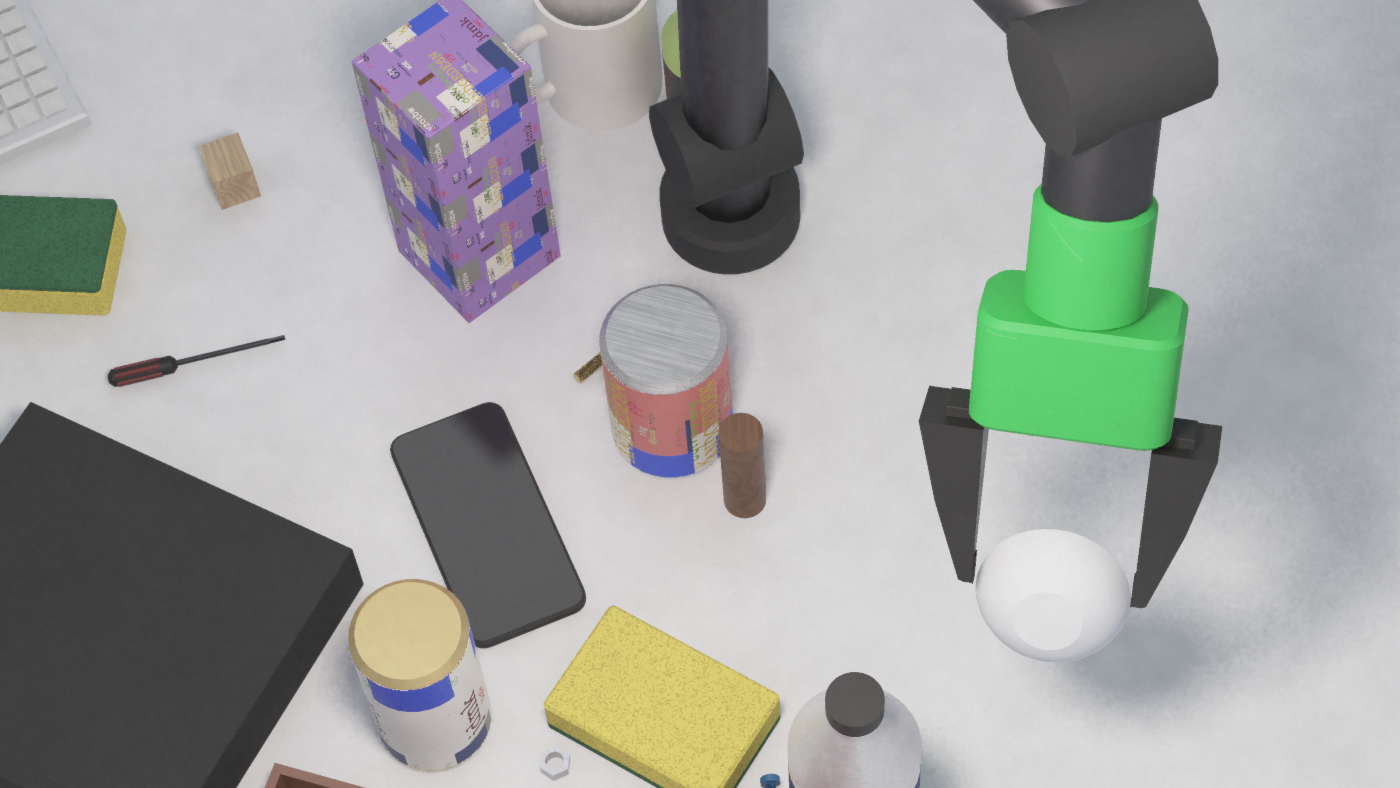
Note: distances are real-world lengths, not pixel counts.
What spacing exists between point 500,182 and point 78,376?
0.30m

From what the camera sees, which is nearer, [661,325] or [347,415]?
[661,325]

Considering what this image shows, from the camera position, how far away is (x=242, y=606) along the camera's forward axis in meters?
1.66

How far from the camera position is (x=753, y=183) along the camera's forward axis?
5.772 feet

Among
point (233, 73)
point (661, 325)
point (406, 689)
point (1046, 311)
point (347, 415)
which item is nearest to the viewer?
point (1046, 311)

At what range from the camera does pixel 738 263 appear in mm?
1794

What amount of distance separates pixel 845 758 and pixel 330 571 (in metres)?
0.36

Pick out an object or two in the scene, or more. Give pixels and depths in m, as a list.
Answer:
- bottle (854, 738): 1.461 m
- phone (488, 524): 1.720 m

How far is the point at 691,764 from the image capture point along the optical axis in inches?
63.54

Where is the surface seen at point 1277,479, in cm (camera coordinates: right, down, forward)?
(34.4, 5.1, 172.1)

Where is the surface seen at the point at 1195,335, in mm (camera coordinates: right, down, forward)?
(304, -36, 1773)

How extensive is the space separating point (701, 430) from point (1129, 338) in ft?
1.31

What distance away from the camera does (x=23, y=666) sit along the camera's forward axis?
164.2 cm

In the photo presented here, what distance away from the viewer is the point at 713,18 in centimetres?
159.5

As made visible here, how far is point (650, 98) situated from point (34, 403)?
17.20 inches

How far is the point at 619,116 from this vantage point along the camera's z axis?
6.092ft

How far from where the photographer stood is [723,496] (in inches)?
67.82

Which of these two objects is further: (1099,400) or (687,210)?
(687,210)
